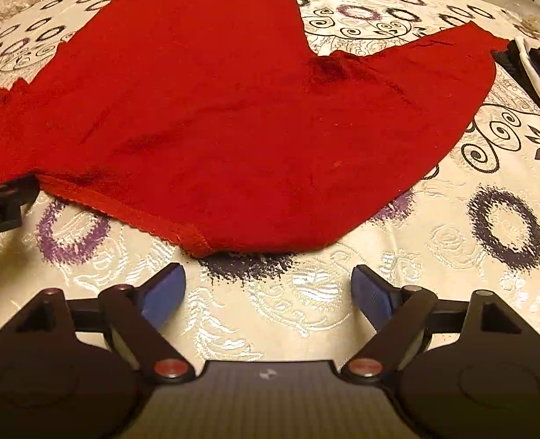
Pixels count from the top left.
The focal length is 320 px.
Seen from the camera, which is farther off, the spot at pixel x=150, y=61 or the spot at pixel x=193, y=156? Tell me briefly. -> Looks like the spot at pixel x=150, y=61.
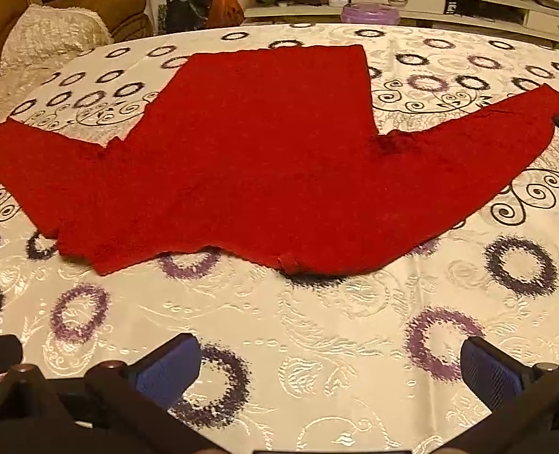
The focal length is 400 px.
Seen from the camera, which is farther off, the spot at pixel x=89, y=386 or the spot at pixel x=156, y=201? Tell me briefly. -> Looks like the spot at pixel x=156, y=201.
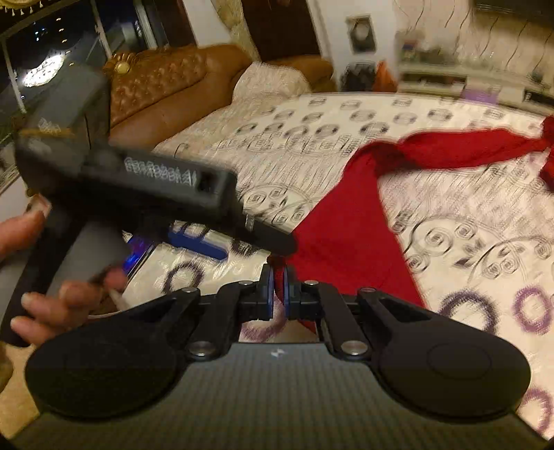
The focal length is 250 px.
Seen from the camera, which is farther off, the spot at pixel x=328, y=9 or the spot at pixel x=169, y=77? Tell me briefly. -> Looks like the spot at pixel x=328, y=9.
